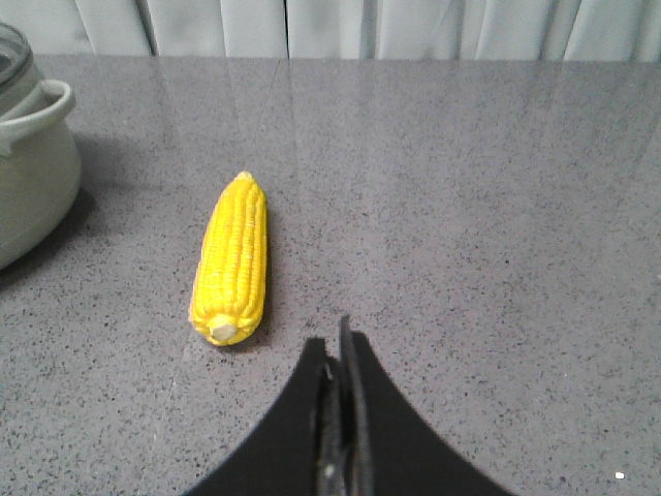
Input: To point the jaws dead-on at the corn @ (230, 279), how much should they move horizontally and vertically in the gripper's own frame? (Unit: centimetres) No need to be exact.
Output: 7 centimetres left, 7 centimetres down
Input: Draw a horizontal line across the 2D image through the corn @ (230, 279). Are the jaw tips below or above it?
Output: below
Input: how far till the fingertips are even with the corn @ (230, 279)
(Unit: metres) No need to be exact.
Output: 0.20 metres
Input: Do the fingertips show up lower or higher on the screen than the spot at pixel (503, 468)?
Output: higher
